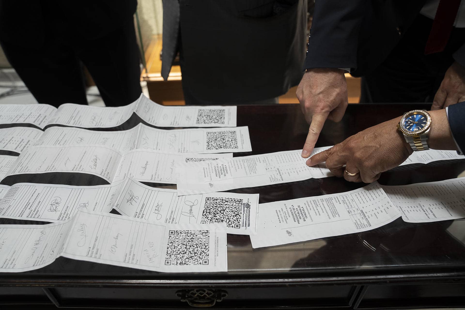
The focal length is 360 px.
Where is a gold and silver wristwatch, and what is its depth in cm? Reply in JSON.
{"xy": [415, 128], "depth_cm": 49.1}
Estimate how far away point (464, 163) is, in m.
0.63
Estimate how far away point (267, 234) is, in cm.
50.7
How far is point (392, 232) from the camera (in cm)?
51.2
